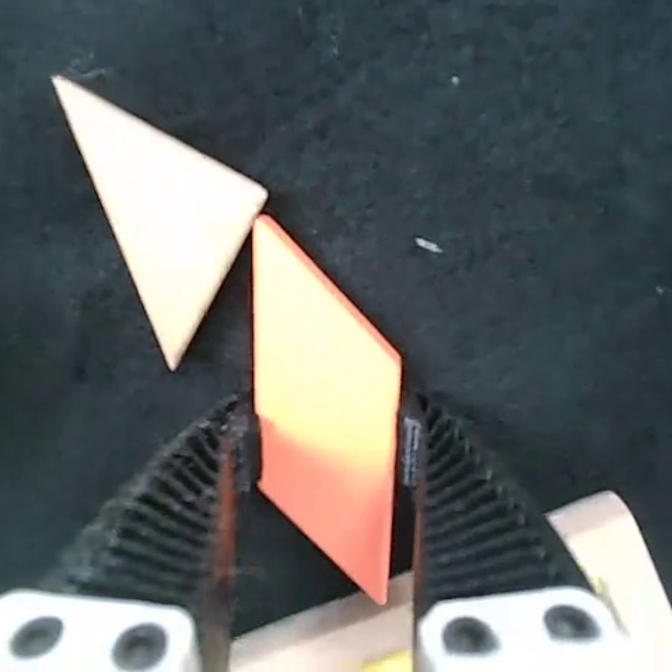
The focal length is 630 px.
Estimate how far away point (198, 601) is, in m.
0.082
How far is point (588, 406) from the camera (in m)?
0.122
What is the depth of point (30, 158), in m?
0.106
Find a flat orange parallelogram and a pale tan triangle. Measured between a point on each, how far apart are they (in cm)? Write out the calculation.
Flat orange parallelogram: pixel (325, 336), depth: about 11.4 cm
Pale tan triangle: pixel (167, 210), depth: about 10.6 cm
Gap in the image plane: about 3.3 cm
Depth gap = 11.4 - 10.6 = 0.8 cm
Straight-line distance = sqrt(gap in the image plane^2 + depth gap^2) = sqrt(3.3^2 + 0.8^2) = 3.4 cm
